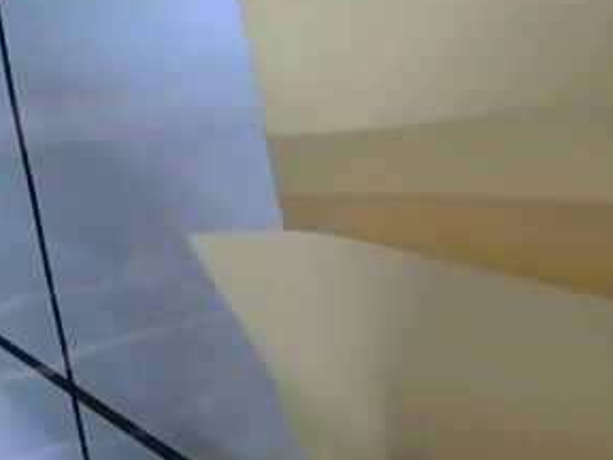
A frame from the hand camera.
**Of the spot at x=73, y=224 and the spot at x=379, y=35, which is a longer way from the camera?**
The spot at x=73, y=224 is further away.

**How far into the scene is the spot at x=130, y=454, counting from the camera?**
It's 7.1 inches away.

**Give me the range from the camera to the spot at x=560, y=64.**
Around 2.9 inches.

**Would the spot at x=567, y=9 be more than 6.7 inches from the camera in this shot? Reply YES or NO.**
NO

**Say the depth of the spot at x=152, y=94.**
Approximately 5.3 inches.

